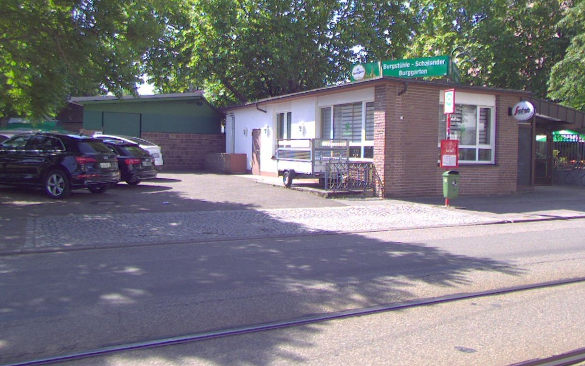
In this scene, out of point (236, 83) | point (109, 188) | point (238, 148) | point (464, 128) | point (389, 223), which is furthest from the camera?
point (236, 83)

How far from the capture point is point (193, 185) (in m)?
15.0

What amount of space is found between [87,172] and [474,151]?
12327 mm

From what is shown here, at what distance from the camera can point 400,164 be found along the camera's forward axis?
49.1 feet

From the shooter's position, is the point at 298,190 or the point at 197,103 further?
the point at 197,103

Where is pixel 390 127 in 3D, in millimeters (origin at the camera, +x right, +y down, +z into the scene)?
(2895, -1583, 14698)

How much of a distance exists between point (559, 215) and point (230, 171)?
12469 millimetres

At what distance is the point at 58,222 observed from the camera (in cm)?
856

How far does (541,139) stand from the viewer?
20.5m

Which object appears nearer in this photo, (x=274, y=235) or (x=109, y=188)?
(x=274, y=235)

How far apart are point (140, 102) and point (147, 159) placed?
10.0m

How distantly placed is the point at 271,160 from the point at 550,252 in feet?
46.8

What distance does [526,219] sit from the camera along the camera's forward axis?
1160cm

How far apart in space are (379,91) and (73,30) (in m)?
8.56

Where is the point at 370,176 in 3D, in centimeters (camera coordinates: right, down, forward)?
(233, -21, 1508)

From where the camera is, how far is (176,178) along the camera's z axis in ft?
56.4

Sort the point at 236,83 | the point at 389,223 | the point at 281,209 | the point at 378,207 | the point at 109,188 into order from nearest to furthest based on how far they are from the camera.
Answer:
the point at 389,223
the point at 281,209
the point at 378,207
the point at 109,188
the point at 236,83

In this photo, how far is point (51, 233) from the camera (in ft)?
25.3

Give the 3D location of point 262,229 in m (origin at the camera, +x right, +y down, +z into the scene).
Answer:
(-0.56, 0.79, 8.86)

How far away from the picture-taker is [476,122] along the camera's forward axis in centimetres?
1694

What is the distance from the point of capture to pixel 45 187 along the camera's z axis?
12090 millimetres

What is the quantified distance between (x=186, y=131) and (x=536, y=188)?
16.5 meters

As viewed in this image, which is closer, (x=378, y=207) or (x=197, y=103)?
(x=378, y=207)
